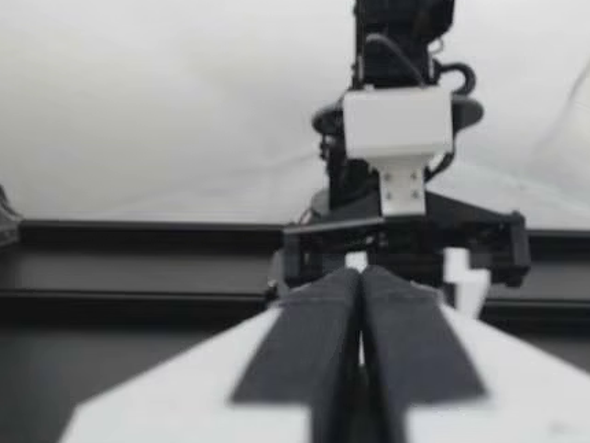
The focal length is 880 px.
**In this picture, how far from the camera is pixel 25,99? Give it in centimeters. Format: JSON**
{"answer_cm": 94.0}

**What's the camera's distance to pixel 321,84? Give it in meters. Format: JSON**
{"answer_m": 0.944}

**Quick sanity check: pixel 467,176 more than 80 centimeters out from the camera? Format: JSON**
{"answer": true}

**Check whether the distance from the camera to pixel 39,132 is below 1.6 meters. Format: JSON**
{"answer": true}

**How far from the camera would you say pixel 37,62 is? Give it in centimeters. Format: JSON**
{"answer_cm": 92.7}

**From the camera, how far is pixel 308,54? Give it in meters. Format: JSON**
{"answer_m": 0.930}

